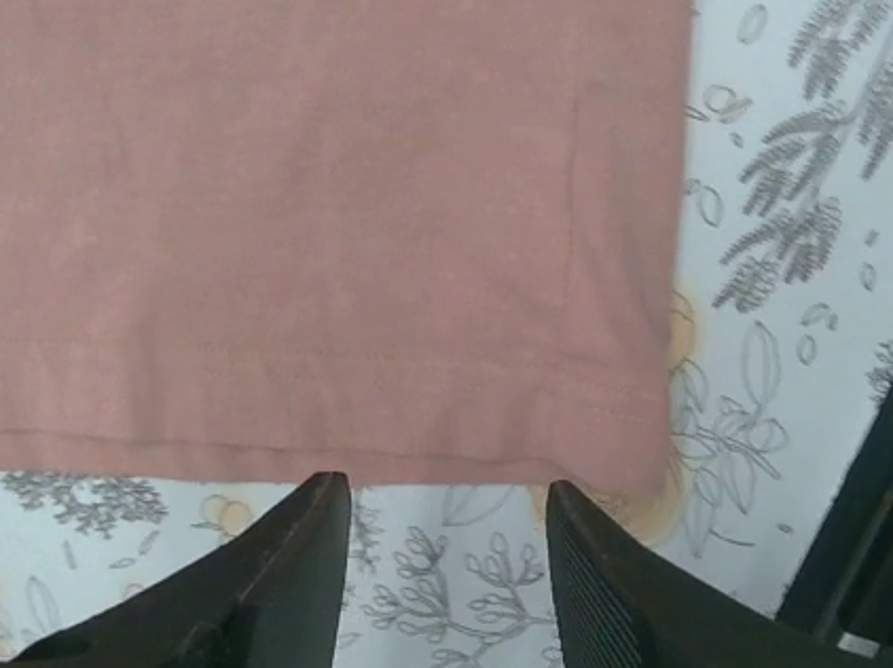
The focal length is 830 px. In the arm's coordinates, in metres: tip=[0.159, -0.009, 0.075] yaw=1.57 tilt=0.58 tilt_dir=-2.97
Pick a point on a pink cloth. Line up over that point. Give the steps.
Pink cloth: at (191, 176)
Where the gripper would land: (475, 385)
Error right in the image ≈ -0.071 m
Error up in the image ≈ 0.052 m
Image right, in the arm's axes = (cos(yaw), sin(yaw)) = (cos(1.57), sin(1.57)) = (0.001, 1.000)
Image up, in the arm's axes = (-sin(yaw), cos(yaw)) = (-1.000, 0.001)
Move = error right × image right + error up × image up = -0.071 × (0.001, 1.000) + 0.052 × (-1.000, 0.001) = (-0.052, -0.071) m
Target = tip + move = (0.159, -0.009) + (-0.052, -0.071) = (0.107, -0.080) m
Distance to move = √((-0.052)² + (-0.071)²) = 0.088 m
Already lined up (within 0.02 m)? 0.088 ≥ 0.02, so no
